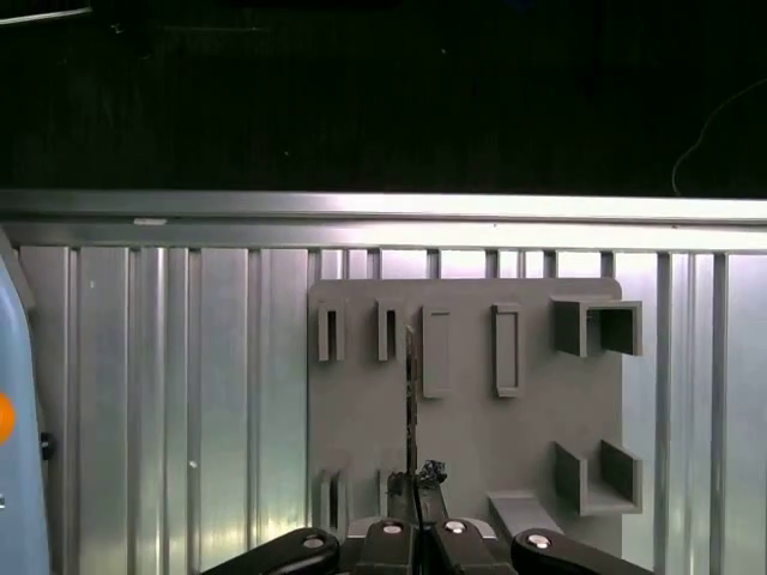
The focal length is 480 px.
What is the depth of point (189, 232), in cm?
31.2
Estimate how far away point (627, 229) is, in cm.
32.1
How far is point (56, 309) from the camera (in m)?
0.31
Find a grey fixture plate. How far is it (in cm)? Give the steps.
Location: (505, 395)
Edge pixels: (309, 415), (620, 415)
Apparent size = 620 - 309 = 311 px
True size ≈ 20.6 cm
Distance = focal length · true size / apparent size = 480 · 20.6 / 311 = 31.8 cm
